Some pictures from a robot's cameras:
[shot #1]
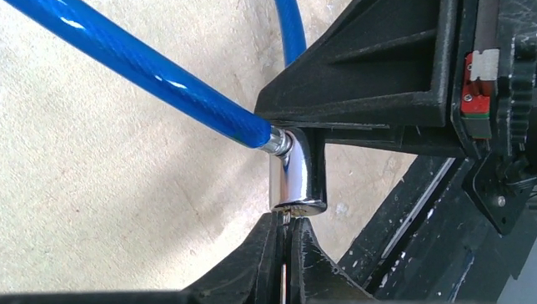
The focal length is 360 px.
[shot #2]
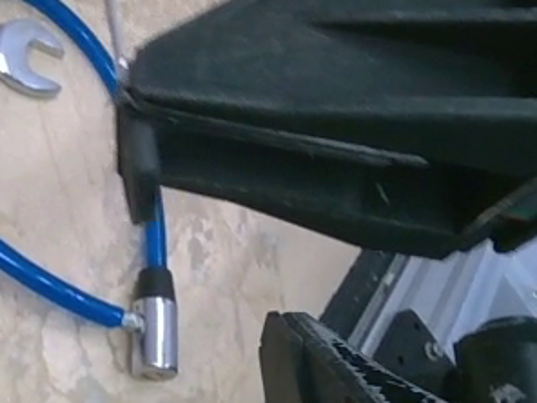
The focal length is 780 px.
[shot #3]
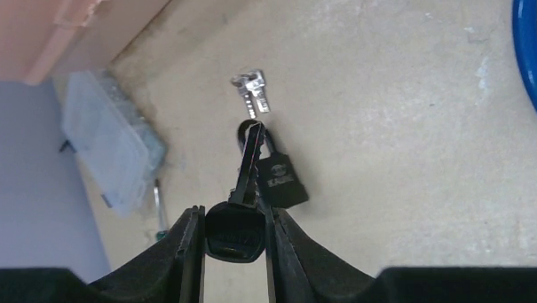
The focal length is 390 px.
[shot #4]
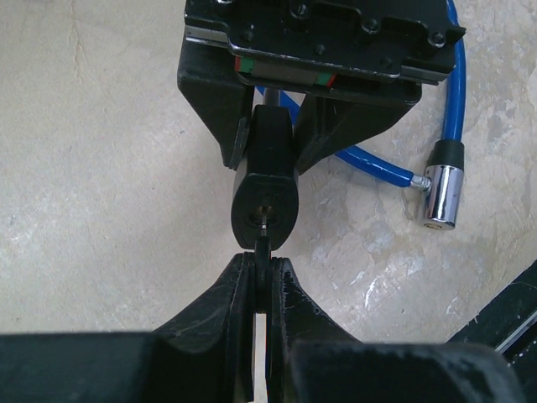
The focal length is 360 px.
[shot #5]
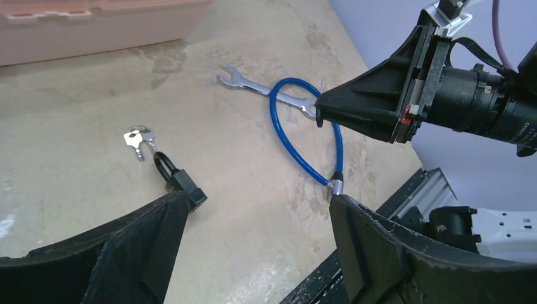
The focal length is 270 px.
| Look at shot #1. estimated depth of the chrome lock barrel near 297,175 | 14.0 centimeters. |
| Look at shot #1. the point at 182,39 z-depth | 21.3 centimeters. |
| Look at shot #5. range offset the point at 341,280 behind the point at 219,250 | 8.7 centimeters. |
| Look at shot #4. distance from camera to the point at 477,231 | 25.6 centimeters. |
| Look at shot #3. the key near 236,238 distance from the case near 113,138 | 40.7 centimeters. |
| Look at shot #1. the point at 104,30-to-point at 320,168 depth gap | 4.0 centimeters. |
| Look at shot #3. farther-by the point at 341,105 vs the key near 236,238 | 16.7 centimeters. |
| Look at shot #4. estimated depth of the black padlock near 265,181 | 15.0 centimeters. |
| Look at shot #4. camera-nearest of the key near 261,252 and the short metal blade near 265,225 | The key. |
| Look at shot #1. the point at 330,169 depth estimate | 24.5 centimeters. |
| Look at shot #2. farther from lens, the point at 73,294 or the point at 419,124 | The point at 73,294. |
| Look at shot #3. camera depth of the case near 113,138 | 50.4 centimeters. |
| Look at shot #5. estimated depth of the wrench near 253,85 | 49.7 centimeters. |
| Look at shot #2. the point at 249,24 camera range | 15.0 centimeters. |
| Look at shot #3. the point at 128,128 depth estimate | 48.2 centimeters. |
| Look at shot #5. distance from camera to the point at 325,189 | 51.3 centimeters. |
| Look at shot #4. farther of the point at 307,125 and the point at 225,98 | The point at 307,125. |
